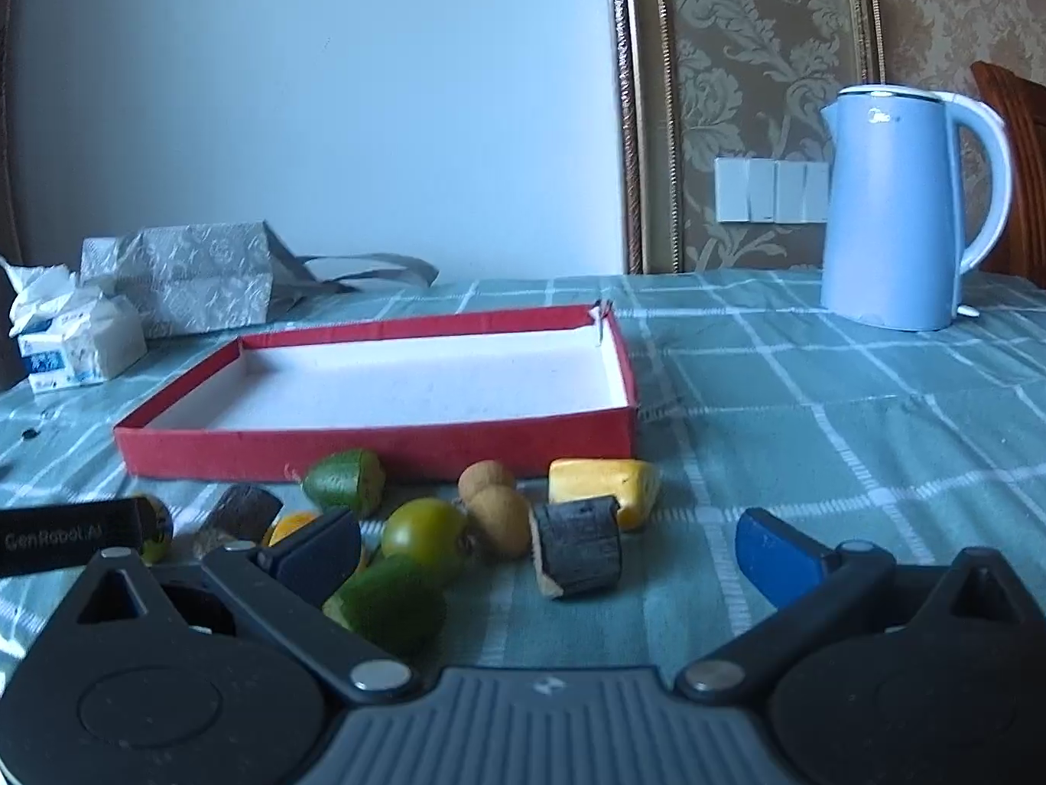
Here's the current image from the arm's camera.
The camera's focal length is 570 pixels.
the dark-skinned slice near [578, 556] width estimate	3 cm
distant one of the blue kettle near [901, 206], the smaller green tomato near [423, 541]	the blue kettle
true distance the dark-skinned slice near [578, 556] to the blue kettle near [901, 206]	46 cm
the dark-skinned slice near [578, 556] z-depth	19 cm
